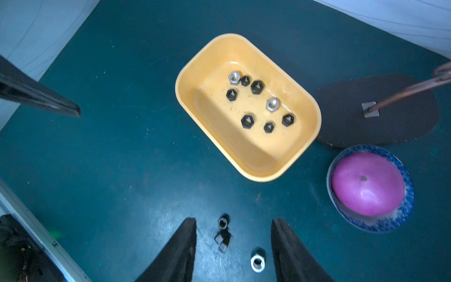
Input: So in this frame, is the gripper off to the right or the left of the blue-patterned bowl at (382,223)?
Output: left
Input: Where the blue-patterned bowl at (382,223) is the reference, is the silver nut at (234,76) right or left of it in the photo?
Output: left
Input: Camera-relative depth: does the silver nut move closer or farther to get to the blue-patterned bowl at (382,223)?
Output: closer
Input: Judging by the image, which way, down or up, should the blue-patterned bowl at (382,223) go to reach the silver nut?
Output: up
